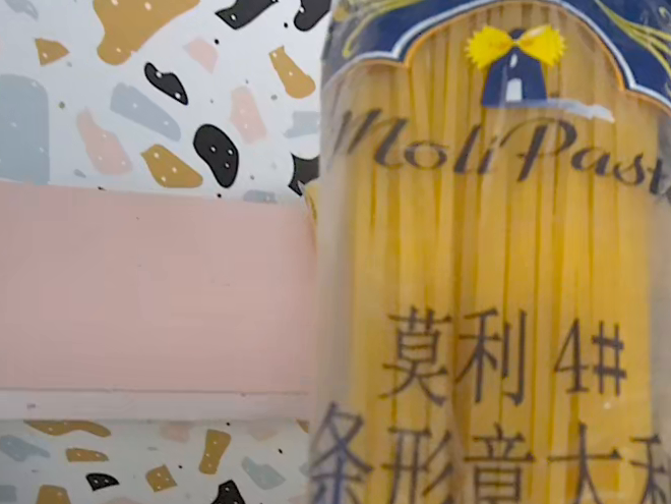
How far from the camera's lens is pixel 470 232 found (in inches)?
3.02

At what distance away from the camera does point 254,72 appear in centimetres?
55.6

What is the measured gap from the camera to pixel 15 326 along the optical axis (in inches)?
12.37

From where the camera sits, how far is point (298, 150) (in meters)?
0.57

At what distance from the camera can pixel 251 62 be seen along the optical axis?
1.814 feet

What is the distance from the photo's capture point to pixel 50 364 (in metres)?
0.29
